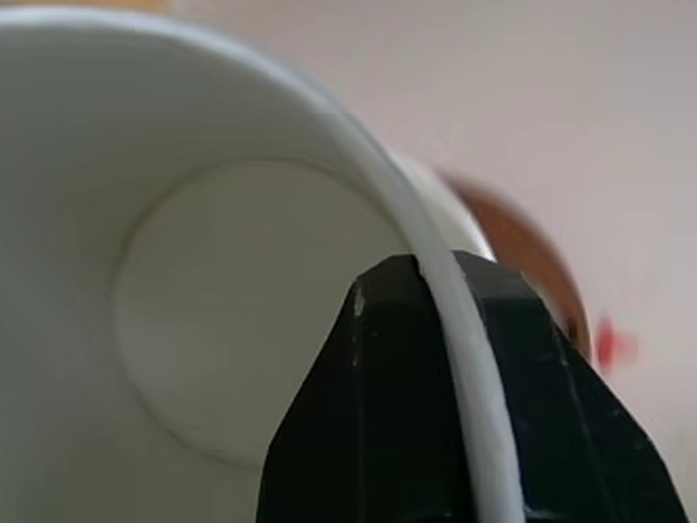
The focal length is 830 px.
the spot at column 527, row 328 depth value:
6.9 cm
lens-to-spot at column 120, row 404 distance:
13.8 cm
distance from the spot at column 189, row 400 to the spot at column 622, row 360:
14.2 cm
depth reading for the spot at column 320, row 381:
6.7 cm
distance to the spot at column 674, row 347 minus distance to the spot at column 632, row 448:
17.0 cm
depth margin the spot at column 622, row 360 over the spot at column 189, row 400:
9.7 cm
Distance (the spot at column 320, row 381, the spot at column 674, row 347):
19.1 cm
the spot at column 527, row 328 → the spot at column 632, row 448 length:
1.2 cm
